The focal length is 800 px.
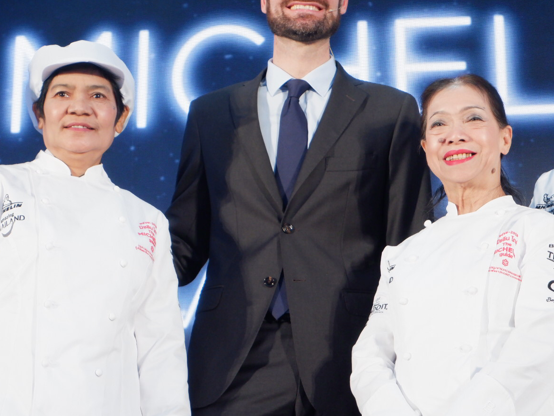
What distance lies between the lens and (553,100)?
3.60 m

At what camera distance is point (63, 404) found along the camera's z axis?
5.74 feet

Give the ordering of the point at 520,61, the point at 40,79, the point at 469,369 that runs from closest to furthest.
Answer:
the point at 469,369
the point at 40,79
the point at 520,61

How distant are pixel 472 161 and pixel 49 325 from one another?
1057mm

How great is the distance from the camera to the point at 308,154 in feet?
7.38

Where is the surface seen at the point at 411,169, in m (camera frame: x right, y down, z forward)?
(0.39, -0.11, 2.31)

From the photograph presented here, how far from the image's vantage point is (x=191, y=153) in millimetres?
2444

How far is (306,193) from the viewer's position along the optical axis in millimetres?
2209

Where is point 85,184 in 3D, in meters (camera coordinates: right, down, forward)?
(-0.48, -0.06, 2.04)

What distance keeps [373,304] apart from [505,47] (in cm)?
210

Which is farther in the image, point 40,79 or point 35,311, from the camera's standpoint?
point 40,79

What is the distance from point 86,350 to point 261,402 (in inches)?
20.3

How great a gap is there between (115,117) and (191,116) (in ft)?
1.36

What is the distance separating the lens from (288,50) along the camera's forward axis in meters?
2.45

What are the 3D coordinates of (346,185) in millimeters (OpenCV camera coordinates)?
(195, -62, 2237)

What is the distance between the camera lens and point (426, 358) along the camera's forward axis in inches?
68.0

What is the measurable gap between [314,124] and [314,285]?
1.67 feet

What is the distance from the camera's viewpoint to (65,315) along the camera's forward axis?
5.96 ft

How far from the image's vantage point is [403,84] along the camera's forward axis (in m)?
3.72

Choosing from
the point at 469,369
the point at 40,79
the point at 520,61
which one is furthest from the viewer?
the point at 520,61

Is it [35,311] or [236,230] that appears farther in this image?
[236,230]

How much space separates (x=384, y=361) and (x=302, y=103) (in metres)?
0.89

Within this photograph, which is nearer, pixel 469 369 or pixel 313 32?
pixel 469 369
